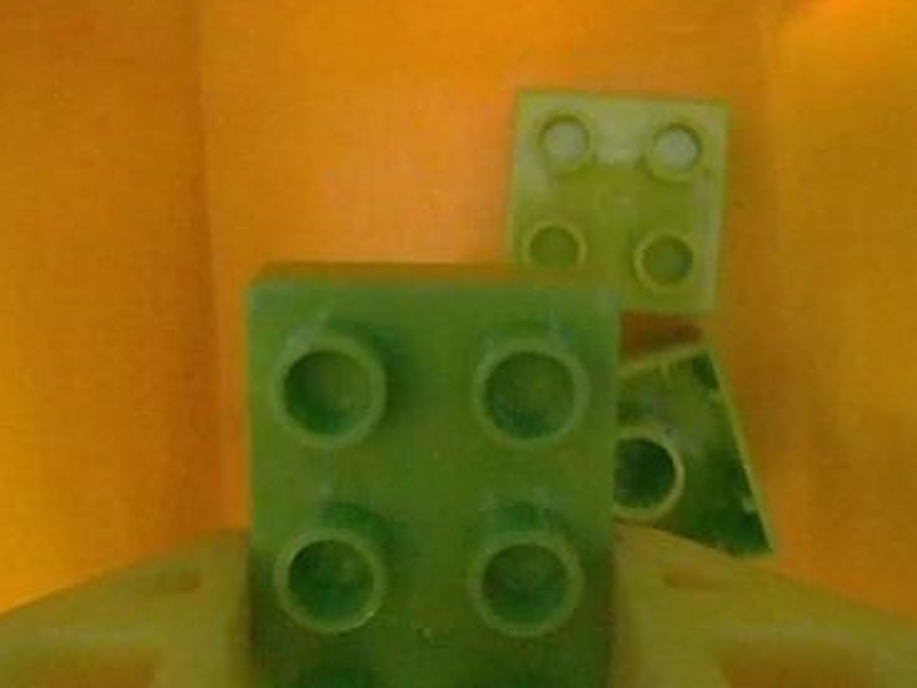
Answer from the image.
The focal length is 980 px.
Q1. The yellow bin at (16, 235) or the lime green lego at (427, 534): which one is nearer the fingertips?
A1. The lime green lego

